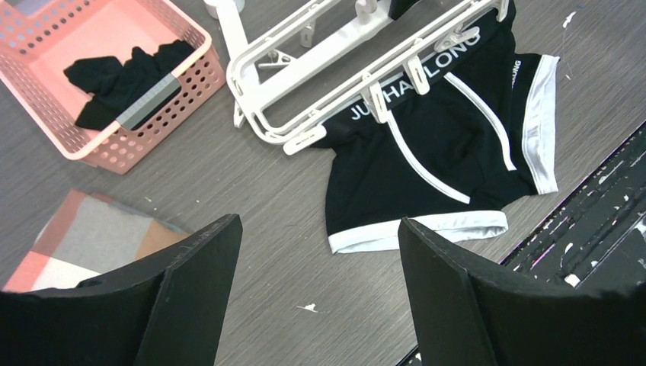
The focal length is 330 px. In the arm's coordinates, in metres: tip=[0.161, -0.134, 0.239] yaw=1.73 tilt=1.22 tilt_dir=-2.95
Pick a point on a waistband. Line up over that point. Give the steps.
Waistband: at (427, 72)
Where the gripper would land: (338, 271)
Error right in the image ≈ 0.116 m
Error up in the image ≈ 0.237 m
Image right, in the arm's axes = (cos(yaw), sin(yaw)) = (cos(1.73), sin(1.73)) = (-0.159, 0.987)
Image up, in the arm's axes = (-sin(yaw), cos(yaw)) = (-0.987, -0.159)
Move = error right × image right + error up × image up = 0.116 × (-0.159, 0.987) + 0.237 × (-0.987, -0.159) = (-0.252, 0.077) m
Target = tip + move = (0.161, -0.134) + (-0.252, 0.077) = (-0.091, -0.057) m
Distance to move = √((-0.252)² + 0.077²) = 0.264 m
Already lined up (within 0.02 m)? 0.264 ≥ 0.02, so no
